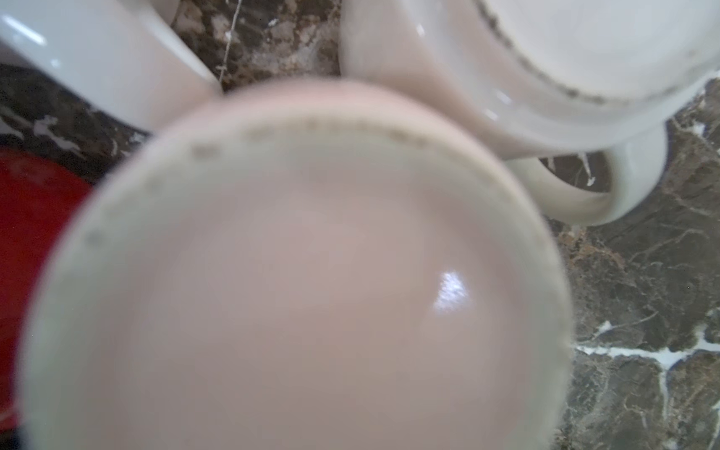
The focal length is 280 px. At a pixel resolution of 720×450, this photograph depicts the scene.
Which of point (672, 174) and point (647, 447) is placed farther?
point (647, 447)

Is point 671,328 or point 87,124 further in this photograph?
point 671,328

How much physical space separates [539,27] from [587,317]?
0.170 metres

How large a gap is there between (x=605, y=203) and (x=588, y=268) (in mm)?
93

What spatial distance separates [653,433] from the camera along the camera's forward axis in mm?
179

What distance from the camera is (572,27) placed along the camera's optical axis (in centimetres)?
4.6

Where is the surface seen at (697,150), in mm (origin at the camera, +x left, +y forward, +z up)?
(-185, 148, 38)

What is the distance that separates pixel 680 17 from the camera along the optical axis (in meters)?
0.047

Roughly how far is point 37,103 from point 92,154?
0.022 meters

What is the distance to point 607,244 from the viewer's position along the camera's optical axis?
150 mm

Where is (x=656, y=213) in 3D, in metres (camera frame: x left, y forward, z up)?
(-0.165, 0.151, 0.006)

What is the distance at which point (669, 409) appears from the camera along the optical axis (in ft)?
0.583

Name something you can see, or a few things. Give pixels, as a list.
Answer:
- pale pinkish mug (298, 296)

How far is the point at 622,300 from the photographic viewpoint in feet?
0.517

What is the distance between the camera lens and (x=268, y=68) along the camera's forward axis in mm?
115

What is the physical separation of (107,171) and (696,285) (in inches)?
12.29

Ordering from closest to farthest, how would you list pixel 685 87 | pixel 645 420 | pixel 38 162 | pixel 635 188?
1. pixel 685 87
2. pixel 635 188
3. pixel 38 162
4. pixel 645 420

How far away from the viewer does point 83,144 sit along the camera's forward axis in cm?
11.1
